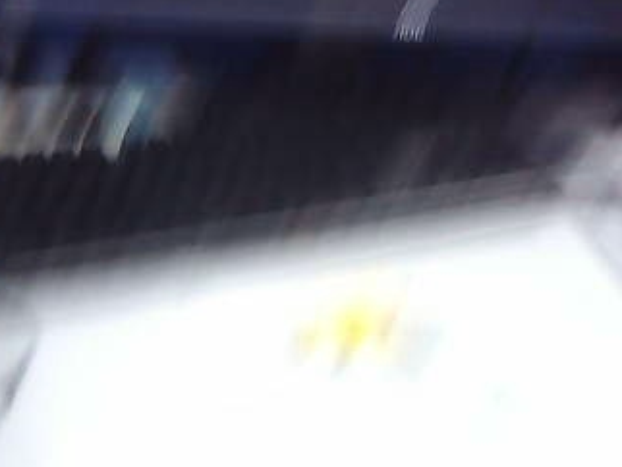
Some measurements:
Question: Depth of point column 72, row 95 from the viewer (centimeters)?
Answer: The depth is 59.2 centimeters.

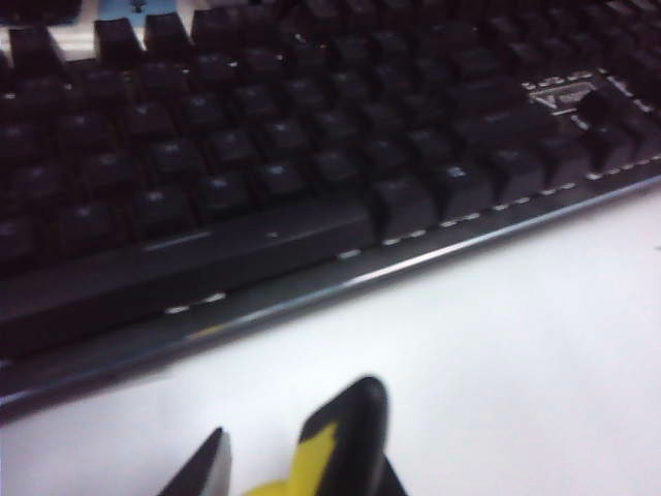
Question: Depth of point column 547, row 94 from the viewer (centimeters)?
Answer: The depth is 20.6 centimeters.

